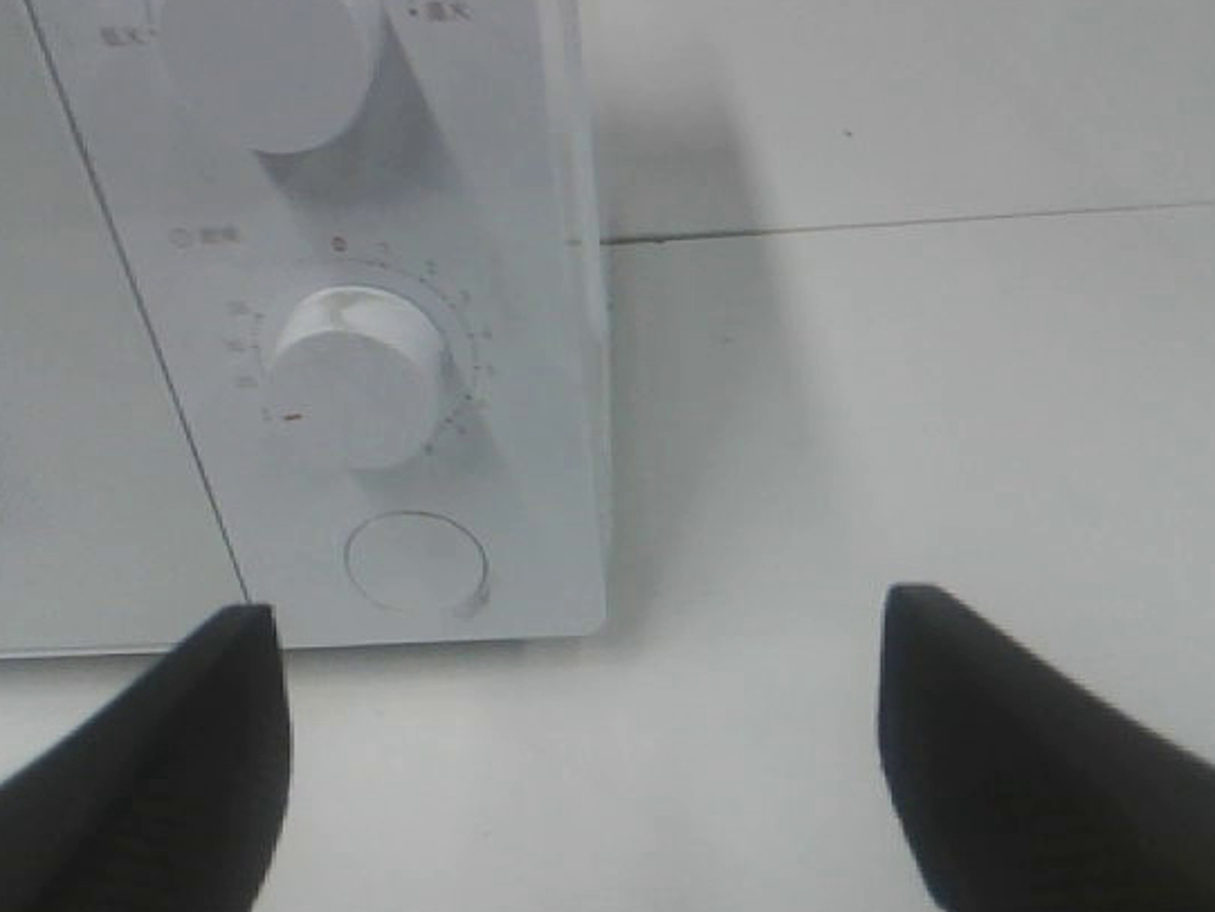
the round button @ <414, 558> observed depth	281 mm
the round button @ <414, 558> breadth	36 mm
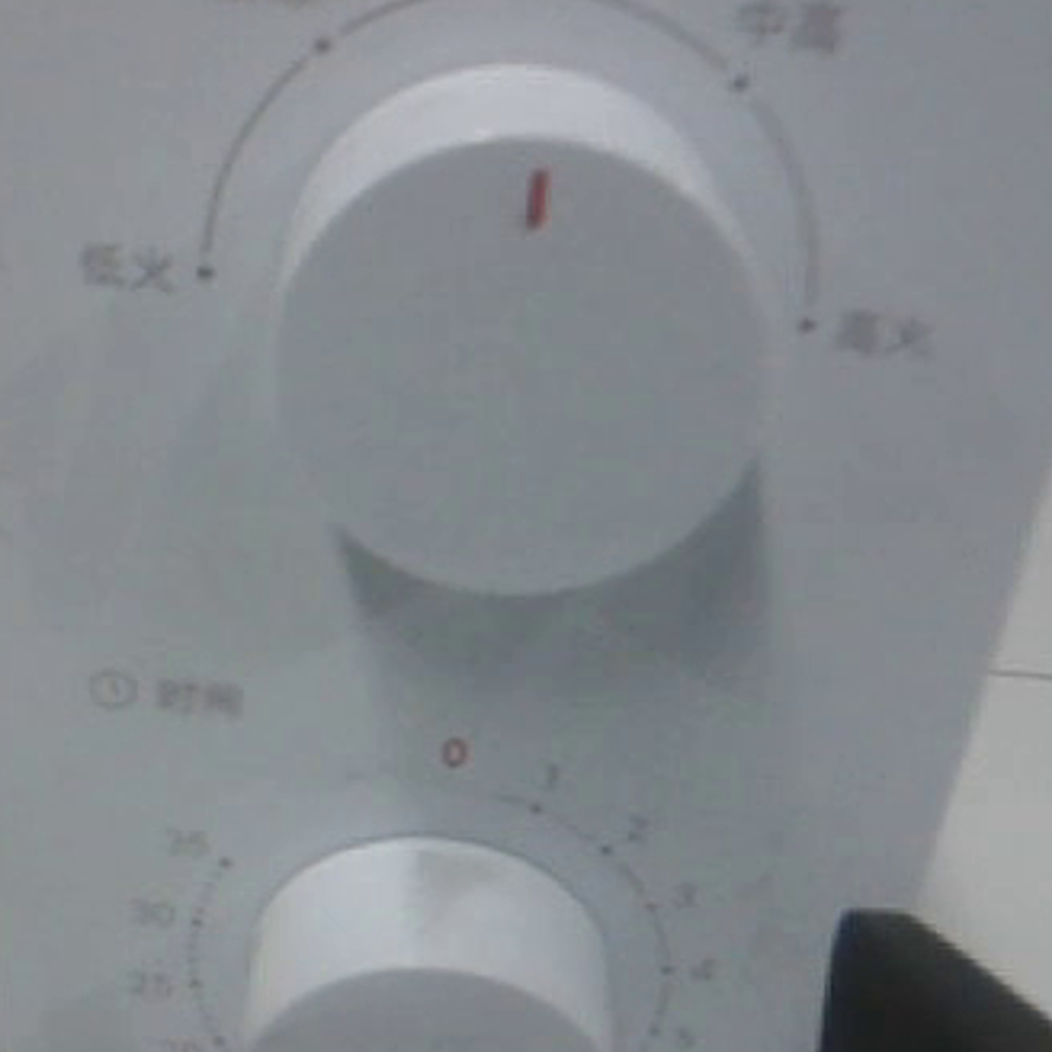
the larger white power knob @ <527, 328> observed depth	114 mm
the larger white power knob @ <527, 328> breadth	35 mm
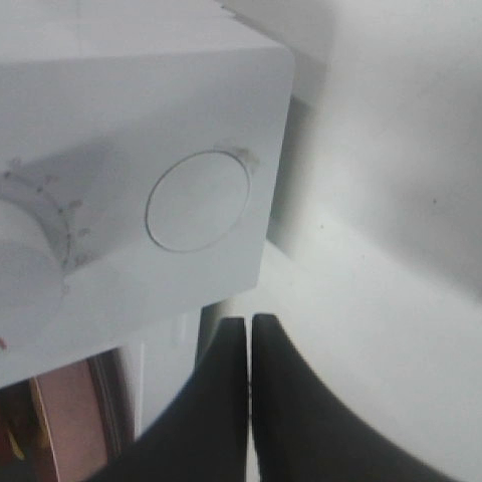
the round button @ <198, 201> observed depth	147 mm
